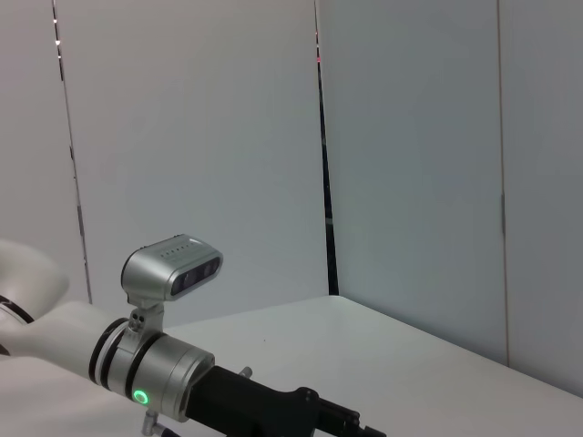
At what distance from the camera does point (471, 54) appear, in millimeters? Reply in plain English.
The range from the camera to point (471, 54) is 638 mm.

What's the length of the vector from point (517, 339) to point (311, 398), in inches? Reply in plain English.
Between point (517, 339) and point (311, 398), the distance is 14.0 in.

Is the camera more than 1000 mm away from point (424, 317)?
No

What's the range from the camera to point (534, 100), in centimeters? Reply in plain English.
Measured from the camera, point (534, 100) is 57.0 cm away.

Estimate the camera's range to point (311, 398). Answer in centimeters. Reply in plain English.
Point (311, 398) has a depth from the camera of 37.7 cm.

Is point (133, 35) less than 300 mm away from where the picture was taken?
No

